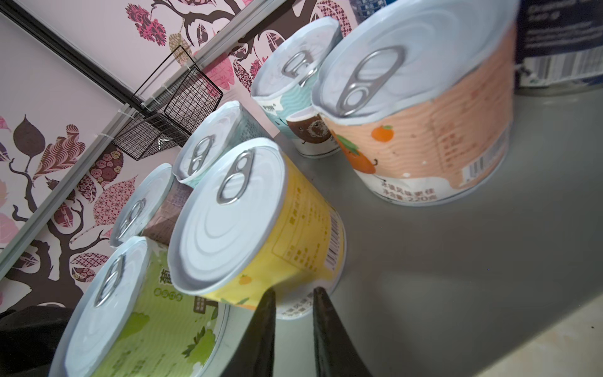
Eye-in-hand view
Q: How long is it, the can near (258, 236) in mm? Number only.
A: 93
Q: Compute the depth of the can near (258, 236) in camera coordinates. I need it in mm. Number only.
A: 76
